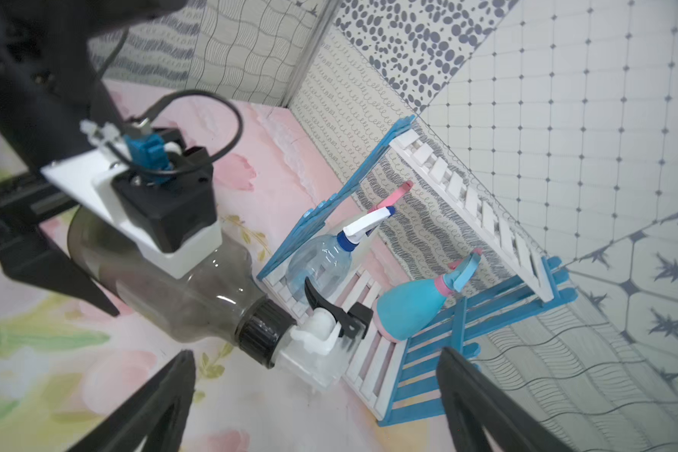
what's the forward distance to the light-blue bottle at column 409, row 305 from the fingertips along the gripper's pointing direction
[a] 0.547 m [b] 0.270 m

[b]

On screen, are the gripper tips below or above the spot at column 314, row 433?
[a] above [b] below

[a]

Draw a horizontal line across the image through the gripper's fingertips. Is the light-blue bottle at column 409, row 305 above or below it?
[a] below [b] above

[b]

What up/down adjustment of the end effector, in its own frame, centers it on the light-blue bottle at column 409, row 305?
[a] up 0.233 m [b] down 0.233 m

[b]

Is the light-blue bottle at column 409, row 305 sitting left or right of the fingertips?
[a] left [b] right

[b]

